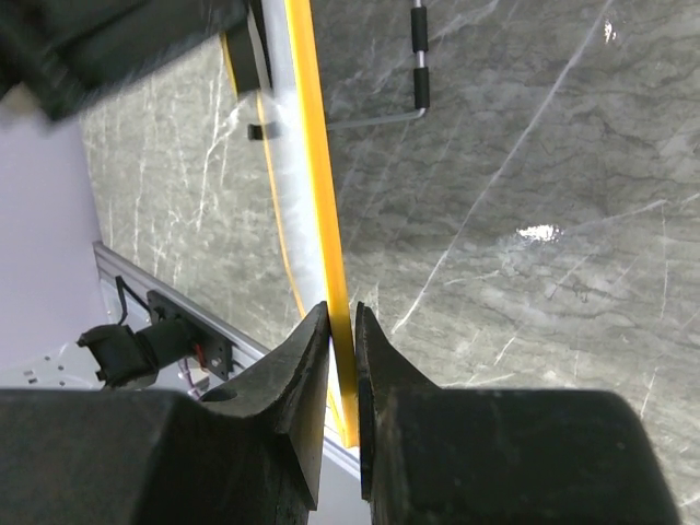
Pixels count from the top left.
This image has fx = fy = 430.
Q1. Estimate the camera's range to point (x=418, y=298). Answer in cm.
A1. 35.2 centimetres

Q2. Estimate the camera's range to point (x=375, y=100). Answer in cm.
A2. 32.1 centimetres

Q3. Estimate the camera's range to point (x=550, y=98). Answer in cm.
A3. 24.8 centimetres

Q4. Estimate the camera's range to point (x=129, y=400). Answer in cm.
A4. 3.4 centimetres

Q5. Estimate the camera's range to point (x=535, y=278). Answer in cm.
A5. 28.6 centimetres

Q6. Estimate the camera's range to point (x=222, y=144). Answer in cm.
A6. 45.1 centimetres

